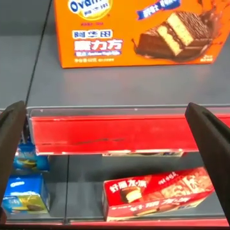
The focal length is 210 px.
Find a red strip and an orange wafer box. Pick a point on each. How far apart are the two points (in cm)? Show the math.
Red strip: pixel (106, 130), depth ≈ 20.7 cm
Orange wafer box: pixel (144, 28), depth ≈ 21.1 cm
Difference across the image ≈ 10.9 cm
Depth difference = 21.1 − 20.7 = 0.4 cm
Straight-line distance = √(difference across the image² + depth difference²) = √(10.9² + 0.4²) = 10.9 cm
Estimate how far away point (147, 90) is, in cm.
22.0
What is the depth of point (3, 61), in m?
0.253
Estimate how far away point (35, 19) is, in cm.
31.2
